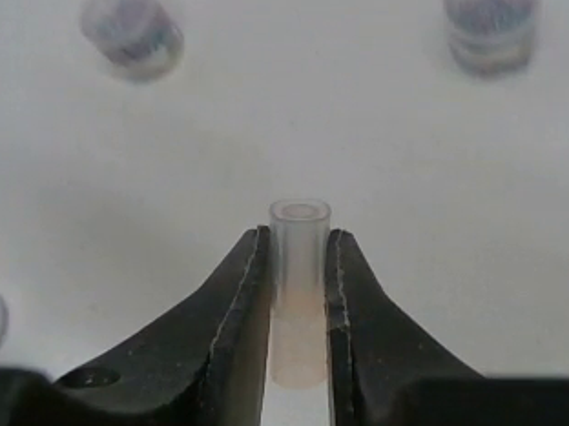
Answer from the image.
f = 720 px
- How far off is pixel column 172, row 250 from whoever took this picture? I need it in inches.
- The z-distance from the camera to pixel column 172, row 250 is 19.1 in.
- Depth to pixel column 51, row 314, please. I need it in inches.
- Pixel column 51, row 314 sits 19.6 in from the camera.
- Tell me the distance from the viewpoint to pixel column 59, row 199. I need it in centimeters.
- The camera is separated from pixel column 59, row 199 by 53.8 cm.
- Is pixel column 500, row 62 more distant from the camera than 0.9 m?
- nope
